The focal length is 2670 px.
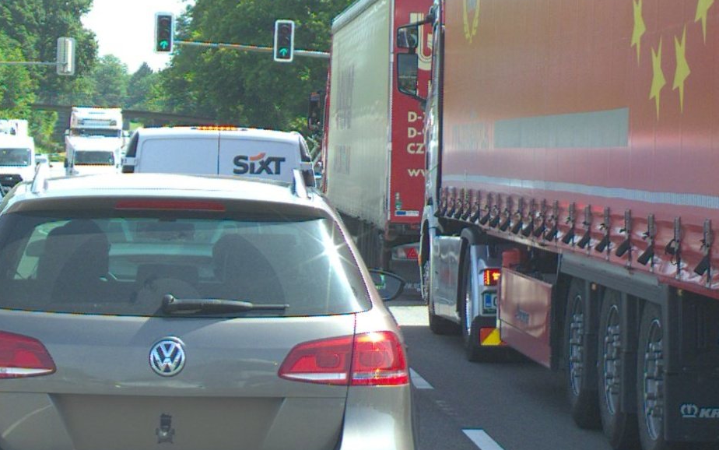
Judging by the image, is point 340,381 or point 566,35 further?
point 566,35

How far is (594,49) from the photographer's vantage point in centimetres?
1557

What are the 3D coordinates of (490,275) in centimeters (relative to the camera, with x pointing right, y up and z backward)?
(106, -41, -2163)

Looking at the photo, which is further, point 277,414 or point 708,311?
point 708,311

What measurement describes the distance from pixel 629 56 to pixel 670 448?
2338 millimetres

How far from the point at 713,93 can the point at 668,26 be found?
133cm

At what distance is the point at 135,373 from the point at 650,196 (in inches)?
220

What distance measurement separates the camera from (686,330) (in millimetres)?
12747

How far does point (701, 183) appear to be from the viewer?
1204cm

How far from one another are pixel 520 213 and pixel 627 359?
4.47m

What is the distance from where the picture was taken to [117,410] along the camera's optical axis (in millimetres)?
8421

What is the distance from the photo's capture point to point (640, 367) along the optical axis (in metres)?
14.3

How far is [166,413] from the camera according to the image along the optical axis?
8.46 metres

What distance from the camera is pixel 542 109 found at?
18.2 metres

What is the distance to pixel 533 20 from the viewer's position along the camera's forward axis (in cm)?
1847

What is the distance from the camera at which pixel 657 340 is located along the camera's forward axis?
545 inches

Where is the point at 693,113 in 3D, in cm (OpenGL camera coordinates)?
(155, 52, -1242)

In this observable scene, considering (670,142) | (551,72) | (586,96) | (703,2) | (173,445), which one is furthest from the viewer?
(551,72)

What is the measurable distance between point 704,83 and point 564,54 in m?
5.03

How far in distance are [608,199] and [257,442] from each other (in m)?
6.75

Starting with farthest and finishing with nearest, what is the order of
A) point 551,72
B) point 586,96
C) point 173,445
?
point 551,72, point 586,96, point 173,445

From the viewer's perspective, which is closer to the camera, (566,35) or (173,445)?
(173,445)

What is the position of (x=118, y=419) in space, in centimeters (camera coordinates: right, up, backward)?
(-76, -61, -840)
